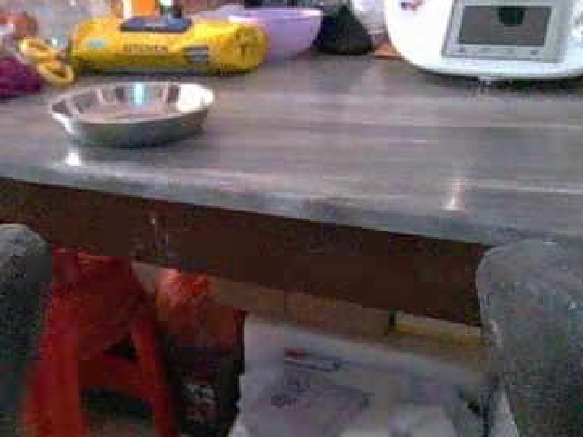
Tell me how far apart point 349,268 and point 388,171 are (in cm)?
8.2

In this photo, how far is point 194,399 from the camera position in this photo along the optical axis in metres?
1.215

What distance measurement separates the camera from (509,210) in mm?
441

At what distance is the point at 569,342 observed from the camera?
0.081 metres

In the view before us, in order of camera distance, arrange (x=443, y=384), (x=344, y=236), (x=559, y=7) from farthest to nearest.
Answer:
(x=443, y=384) > (x=559, y=7) > (x=344, y=236)

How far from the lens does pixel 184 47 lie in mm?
824

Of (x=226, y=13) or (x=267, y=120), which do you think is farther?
(x=226, y=13)

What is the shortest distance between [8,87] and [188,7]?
36.4 centimetres

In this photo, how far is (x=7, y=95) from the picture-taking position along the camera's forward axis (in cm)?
75.0

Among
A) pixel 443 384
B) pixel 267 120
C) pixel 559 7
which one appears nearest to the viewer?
pixel 267 120

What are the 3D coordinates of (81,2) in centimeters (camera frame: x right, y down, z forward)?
(-38.1, -39.5, 116.0)

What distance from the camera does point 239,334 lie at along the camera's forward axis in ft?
3.748

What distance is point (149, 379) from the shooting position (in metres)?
1.065

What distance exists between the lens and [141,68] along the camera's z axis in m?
0.857

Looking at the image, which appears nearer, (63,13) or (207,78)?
(207,78)

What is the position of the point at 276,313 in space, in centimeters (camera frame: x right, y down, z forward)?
(-2.5, 15.6, 108.5)

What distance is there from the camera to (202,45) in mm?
820

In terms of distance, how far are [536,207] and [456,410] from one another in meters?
0.555

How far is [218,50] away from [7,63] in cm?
26.2

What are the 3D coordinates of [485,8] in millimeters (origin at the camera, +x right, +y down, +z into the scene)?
(217, -239, 782)

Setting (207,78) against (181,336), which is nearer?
(207,78)

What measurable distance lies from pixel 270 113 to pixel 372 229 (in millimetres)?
253

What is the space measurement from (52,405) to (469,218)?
643 millimetres
